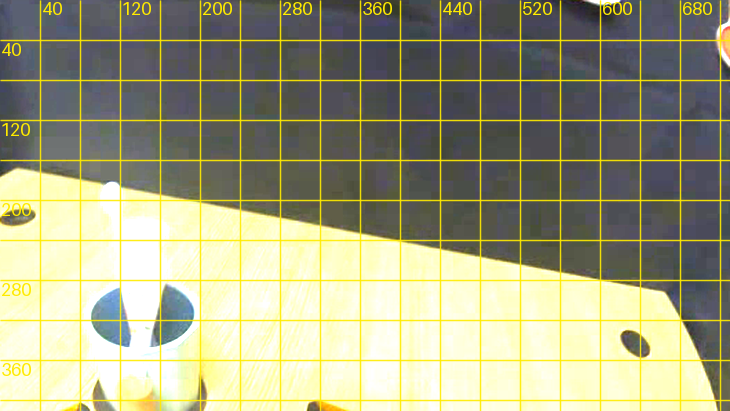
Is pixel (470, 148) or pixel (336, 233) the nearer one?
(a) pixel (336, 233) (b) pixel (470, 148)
b
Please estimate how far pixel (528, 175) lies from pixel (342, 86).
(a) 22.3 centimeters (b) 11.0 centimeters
a
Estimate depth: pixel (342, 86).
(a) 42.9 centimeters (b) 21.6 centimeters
a
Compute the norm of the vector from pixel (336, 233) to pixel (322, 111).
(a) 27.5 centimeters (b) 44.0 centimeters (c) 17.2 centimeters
c
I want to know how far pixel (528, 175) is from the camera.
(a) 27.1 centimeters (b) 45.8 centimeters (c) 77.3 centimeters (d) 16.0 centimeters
b
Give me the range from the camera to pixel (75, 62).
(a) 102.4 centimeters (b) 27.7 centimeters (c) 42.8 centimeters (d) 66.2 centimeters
c
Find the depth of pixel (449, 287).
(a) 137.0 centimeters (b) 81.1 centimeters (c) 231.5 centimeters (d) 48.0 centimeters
d
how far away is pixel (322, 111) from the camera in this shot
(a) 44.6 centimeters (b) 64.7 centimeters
a
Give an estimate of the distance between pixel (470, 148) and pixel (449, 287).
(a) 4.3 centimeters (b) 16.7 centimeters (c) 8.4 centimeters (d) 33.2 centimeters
b
